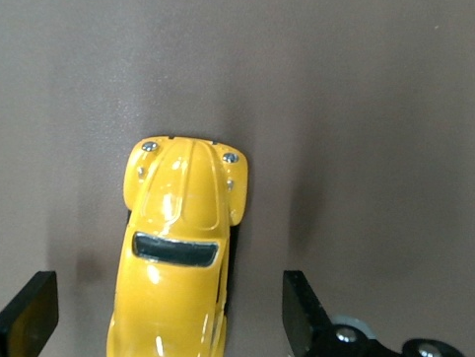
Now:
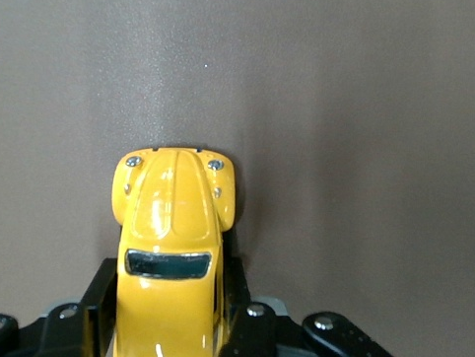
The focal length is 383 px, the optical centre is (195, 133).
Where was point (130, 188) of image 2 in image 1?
moved
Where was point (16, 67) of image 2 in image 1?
out of view
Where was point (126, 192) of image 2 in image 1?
moved
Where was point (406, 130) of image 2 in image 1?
out of view
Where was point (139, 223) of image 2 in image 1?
moved
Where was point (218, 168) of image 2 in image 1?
moved
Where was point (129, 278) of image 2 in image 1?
moved
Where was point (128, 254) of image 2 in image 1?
moved
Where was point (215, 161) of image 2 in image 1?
moved
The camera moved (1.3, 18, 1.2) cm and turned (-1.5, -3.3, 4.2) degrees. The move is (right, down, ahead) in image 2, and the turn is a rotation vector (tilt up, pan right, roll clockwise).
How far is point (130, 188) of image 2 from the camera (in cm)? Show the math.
Match in image 1: it moved, so can't triangulate
Depth by eye ≈ 13.8 cm
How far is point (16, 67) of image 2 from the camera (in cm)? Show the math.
Match in image 1: out of view, so can't triangulate
Depth by eye ≈ 16.4 cm
